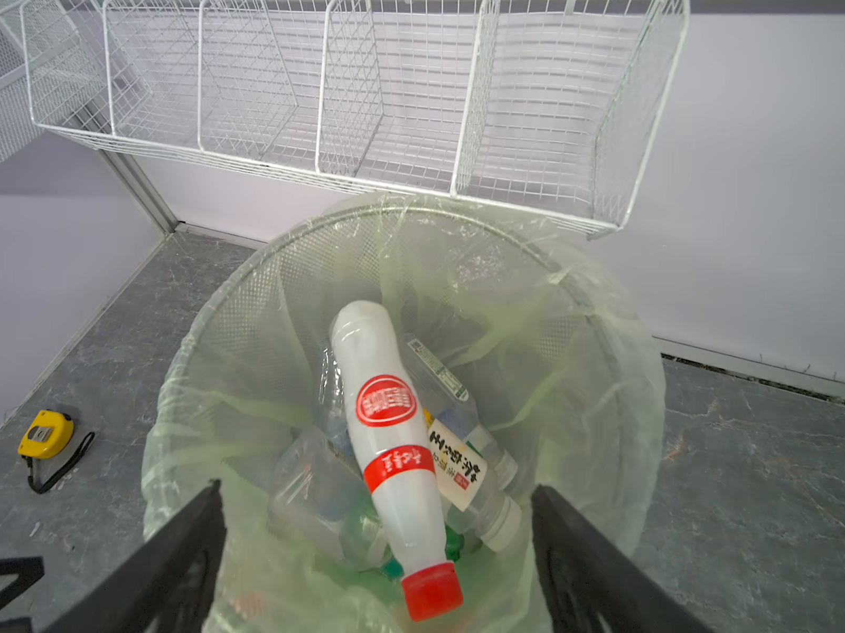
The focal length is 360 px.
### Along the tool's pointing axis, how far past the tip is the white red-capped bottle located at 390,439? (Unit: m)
0.094

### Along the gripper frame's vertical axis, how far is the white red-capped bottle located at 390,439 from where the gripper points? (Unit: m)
0.071 down

